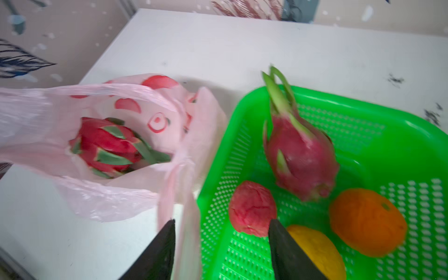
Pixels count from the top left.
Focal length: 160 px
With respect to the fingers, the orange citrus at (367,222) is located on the right.
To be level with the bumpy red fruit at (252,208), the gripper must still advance 8 cm.
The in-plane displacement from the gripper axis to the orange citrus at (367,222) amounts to 17 cm to the right and 8 cm down.
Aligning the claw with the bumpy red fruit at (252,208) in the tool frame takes 4 cm to the right and 8 cm down.
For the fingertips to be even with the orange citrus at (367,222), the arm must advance 6 cm.
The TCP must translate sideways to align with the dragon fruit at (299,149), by 10 cm to the right.
